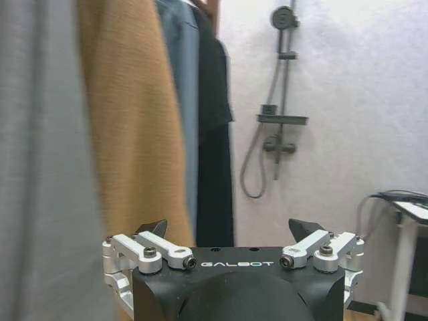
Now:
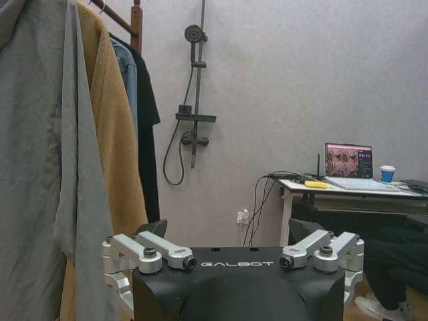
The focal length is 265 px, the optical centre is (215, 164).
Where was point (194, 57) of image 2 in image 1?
[281, 47]
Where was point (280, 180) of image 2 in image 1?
[397, 203]
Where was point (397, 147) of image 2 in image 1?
out of view
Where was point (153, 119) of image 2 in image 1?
[222, 112]
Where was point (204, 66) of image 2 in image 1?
[294, 57]
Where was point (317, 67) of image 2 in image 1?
out of view
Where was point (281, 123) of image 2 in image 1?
[397, 125]
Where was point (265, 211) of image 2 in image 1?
[369, 240]
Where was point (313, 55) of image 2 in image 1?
out of view
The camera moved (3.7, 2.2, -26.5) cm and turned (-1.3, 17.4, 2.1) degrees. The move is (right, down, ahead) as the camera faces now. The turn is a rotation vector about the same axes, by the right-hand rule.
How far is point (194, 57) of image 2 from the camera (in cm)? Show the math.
In image 1: (281, 47)
Lens distortion: small
Corrected for the turn = (281, 47) rotated by (1.3, -17.4, -2.1) degrees = (195, 42)
Shift in y = 42 - 57 = -15 px
Pixels from centre = 42 - 164 = -122 px
Depth = (focal length * move down - pixels from centre * move ahead) / shift = (265 * 2.2 - (-122) * (-26.5)) / (-15) = (583 - 3233) / (-15) = -2650 / (-15) = 176.7 cm
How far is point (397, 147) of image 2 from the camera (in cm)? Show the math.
In image 1: out of view, so can't triangulate
Depth ~ 195.9 cm
